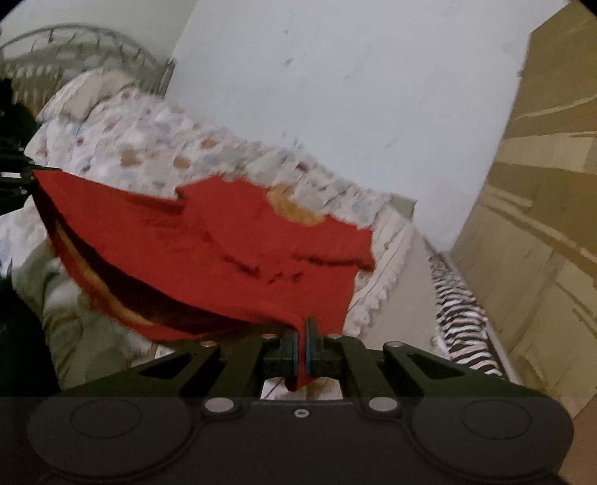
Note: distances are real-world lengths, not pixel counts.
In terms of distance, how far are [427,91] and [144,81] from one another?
1822 millimetres

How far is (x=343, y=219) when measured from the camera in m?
0.718

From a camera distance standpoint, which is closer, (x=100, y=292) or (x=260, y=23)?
(x=100, y=292)

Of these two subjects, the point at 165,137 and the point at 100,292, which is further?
the point at 165,137

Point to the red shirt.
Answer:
[231, 246]

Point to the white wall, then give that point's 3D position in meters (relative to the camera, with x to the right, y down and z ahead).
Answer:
[355,93], at (0.298, -0.929, 1.375)

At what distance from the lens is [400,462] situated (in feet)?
0.119

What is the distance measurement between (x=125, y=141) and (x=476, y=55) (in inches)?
70.86

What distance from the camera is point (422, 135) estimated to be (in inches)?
53.14

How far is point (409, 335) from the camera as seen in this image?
40.8 cm

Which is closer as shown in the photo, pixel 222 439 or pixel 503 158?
pixel 222 439

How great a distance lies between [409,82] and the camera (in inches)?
49.79

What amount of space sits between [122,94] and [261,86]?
3.008 feet

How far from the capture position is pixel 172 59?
151.1cm

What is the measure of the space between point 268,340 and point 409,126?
158.4 centimetres

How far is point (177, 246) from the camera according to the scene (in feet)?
1.140

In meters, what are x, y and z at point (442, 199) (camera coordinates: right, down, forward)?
(0.794, -0.331, 1.421)

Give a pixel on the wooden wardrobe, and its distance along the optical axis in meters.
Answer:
[541, 224], 0.680 meters

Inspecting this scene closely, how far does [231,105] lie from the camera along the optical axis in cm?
157.8

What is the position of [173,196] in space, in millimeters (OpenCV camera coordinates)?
(-277, -130, 547)
